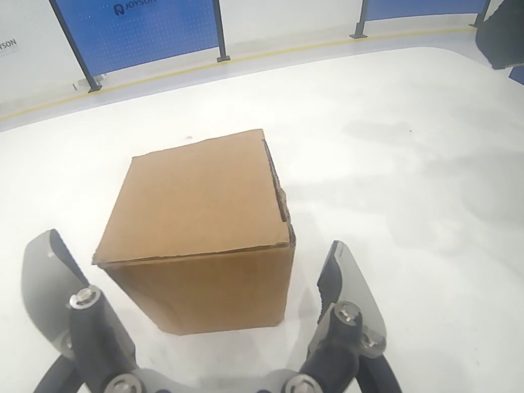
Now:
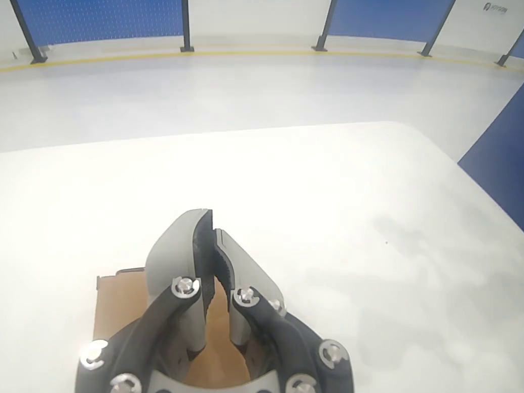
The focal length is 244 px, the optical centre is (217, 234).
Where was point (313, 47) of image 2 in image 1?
[352, 36]
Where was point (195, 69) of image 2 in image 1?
[231, 74]
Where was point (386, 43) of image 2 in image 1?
[432, 20]
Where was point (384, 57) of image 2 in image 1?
[432, 33]
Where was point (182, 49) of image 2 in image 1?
[218, 60]
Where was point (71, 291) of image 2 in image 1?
[93, 191]
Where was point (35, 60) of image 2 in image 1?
[91, 89]
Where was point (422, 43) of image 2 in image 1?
[475, 14]
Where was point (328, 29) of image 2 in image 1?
[365, 14]
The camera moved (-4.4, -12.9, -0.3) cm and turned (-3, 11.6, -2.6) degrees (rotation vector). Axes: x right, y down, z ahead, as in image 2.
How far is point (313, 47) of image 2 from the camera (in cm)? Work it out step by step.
Match in image 1: (352, 36)
Lens distortion: too large to triangulate
Depth by eye ≈ 261.1 cm
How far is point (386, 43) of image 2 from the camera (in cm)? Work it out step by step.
Match in image 1: (432, 20)
Lens distortion: too large to triangulate
Depth by eye ≈ 262.5 cm
